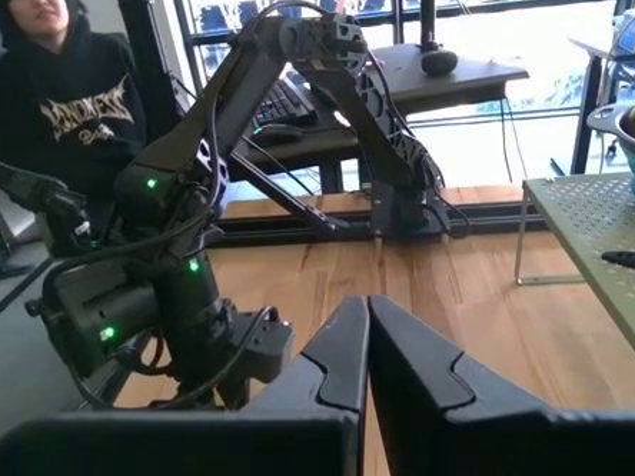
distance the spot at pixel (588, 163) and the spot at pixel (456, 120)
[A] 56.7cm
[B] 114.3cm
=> B
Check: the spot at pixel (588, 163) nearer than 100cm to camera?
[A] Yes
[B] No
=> B
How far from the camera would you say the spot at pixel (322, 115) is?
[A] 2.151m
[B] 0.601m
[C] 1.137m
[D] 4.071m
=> C
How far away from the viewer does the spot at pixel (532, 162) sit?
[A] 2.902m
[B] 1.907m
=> A
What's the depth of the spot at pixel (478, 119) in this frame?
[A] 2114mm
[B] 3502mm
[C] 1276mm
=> B
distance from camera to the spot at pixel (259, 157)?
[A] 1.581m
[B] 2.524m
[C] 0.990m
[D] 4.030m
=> C
